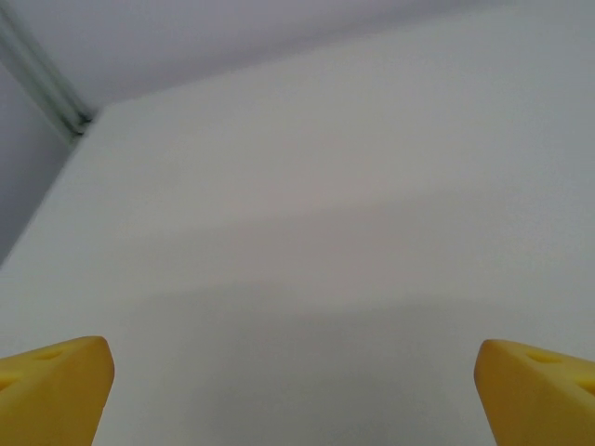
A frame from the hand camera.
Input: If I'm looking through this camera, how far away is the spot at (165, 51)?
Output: 43.5 centimetres
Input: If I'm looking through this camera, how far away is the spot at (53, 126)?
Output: 43.9 centimetres
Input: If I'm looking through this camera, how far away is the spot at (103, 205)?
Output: 31.5 centimetres
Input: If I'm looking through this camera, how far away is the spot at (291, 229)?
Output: 24.2 centimetres
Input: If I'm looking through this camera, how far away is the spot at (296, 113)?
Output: 33.4 centimetres
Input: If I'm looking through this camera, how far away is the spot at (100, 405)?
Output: 8.9 centimetres
